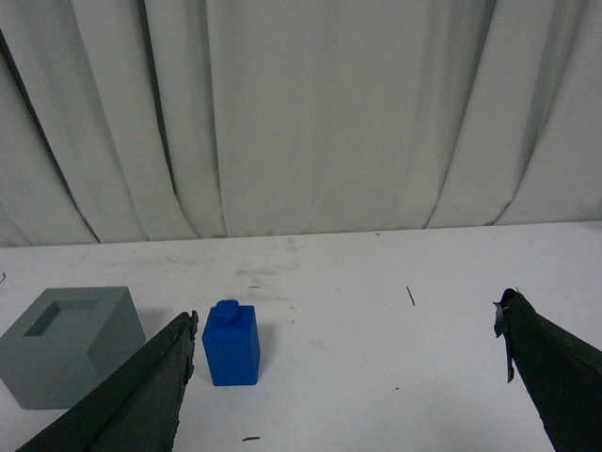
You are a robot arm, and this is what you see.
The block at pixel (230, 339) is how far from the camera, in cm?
34 cm

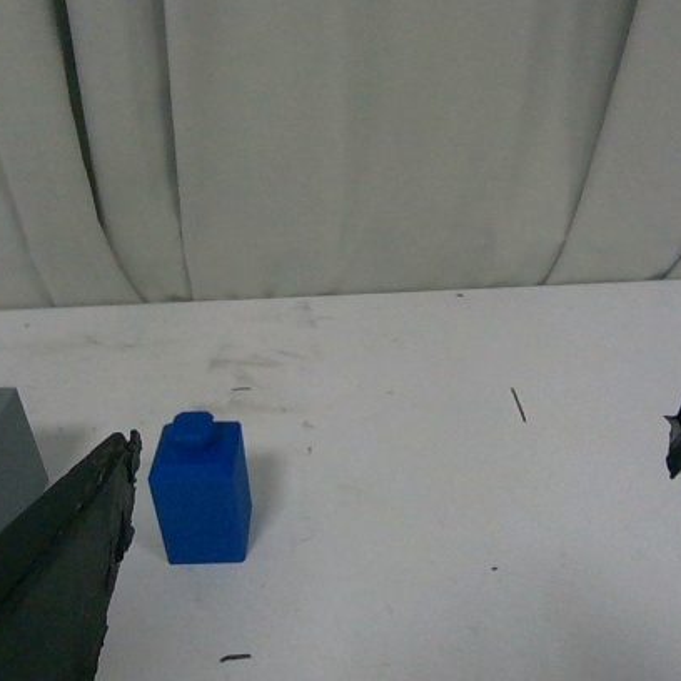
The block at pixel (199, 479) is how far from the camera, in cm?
34 cm

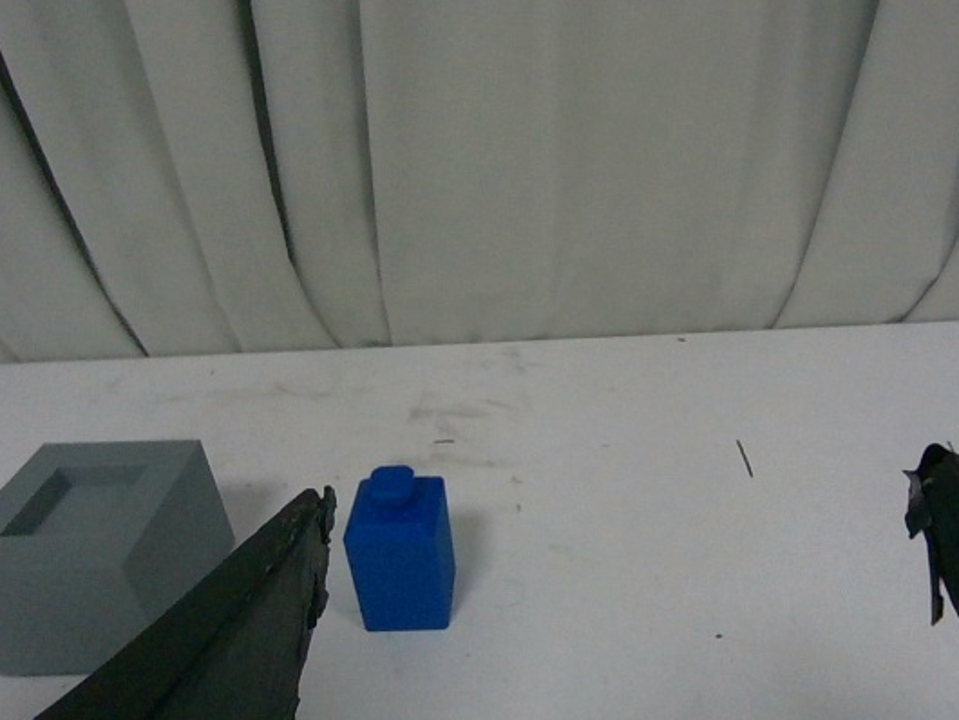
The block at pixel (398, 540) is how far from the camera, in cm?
34 cm

